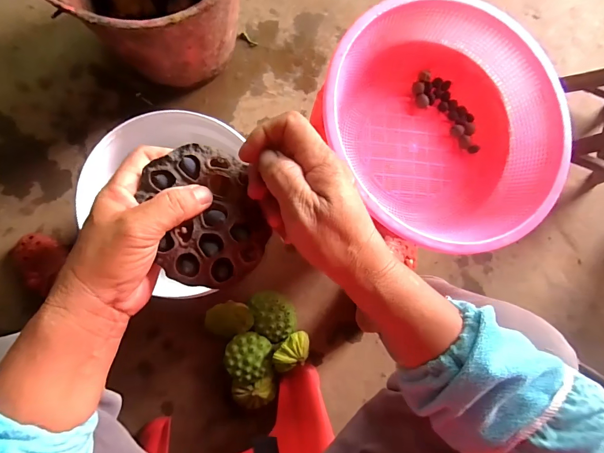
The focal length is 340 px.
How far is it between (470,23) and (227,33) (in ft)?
1.272

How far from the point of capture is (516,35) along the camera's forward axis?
0.460 metres

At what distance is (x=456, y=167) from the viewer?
539 mm

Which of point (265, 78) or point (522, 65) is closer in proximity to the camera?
point (522, 65)

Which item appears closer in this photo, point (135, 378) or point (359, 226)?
point (359, 226)

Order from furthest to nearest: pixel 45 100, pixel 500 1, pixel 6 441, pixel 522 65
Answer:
1. pixel 500 1
2. pixel 45 100
3. pixel 522 65
4. pixel 6 441

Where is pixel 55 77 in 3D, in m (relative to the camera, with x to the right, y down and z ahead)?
(-0.496, -0.299, 0.669)

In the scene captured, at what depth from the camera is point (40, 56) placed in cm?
68.0

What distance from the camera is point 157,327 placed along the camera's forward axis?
69.6 centimetres

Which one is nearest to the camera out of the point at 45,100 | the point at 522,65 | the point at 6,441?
the point at 6,441

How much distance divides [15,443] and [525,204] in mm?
558

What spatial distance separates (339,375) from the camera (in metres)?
0.745

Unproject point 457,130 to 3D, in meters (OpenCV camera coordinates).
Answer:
(0.234, -0.146, 0.524)

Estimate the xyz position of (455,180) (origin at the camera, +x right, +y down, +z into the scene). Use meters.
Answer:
(0.238, -0.071, 0.536)

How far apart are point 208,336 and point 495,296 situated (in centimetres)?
66.7

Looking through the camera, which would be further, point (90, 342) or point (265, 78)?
point (265, 78)

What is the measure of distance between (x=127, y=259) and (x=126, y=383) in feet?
1.946

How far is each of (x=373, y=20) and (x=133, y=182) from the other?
13.88 inches

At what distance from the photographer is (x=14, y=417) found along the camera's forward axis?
20.0 cm

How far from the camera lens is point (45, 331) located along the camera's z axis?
208 millimetres

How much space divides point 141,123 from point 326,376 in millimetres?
622

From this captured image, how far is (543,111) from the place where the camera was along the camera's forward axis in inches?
18.70

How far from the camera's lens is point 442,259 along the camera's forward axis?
0.802 meters
